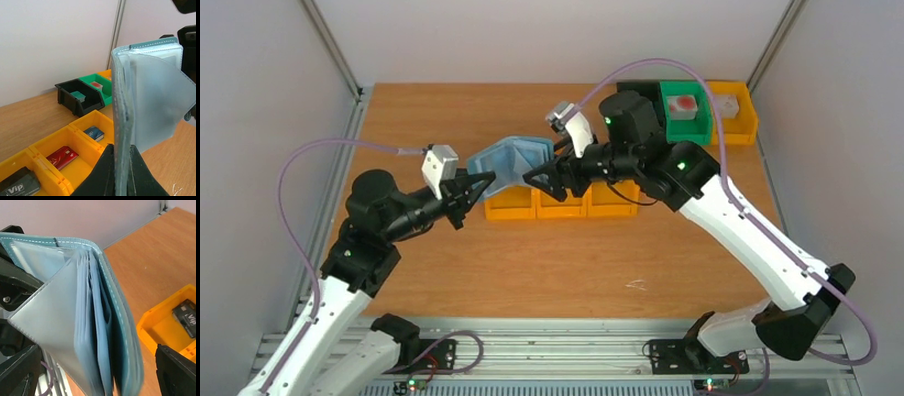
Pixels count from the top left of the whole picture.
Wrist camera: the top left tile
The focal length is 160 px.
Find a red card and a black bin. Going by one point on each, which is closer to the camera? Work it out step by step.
Red card: at (63, 157), depth ~ 44.6 cm
Black bin: at (74, 98), depth ~ 58.7 cm
Comparison: 44.6 < 58.7
Closer to the camera: red card
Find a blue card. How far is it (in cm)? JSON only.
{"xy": [93, 132], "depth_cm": 53.9}
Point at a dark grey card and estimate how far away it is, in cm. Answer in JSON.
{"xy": [16, 186], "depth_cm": 33.7}
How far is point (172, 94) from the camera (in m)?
0.120
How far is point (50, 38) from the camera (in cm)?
61.3
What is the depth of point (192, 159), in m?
0.562
